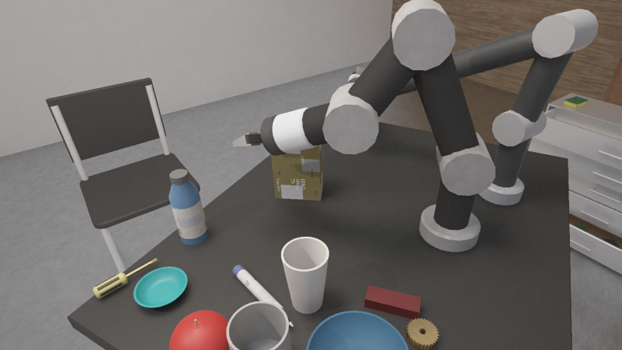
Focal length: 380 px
<question>how far between the block at (x=393, y=302) and the point at (x=270, y=228)
In centimetres, please.</question>
<answer>Just about 27.9 centimeters.</answer>
<question>From where this photo was taken, how far away is the bowl at (x=160, y=287) (centimetres)?</question>
<answer>I'd estimate 61.0 centimeters.</answer>
<question>Please report the distance between the lens and the gear at (x=422, y=334). In centimetres, please.</question>
<answer>It's roughly 51.6 centimeters from the lens.</answer>
<question>Distance from camera to the marker at (x=255, y=287): does it exceed 30 centimeters?</question>
<answer>yes</answer>
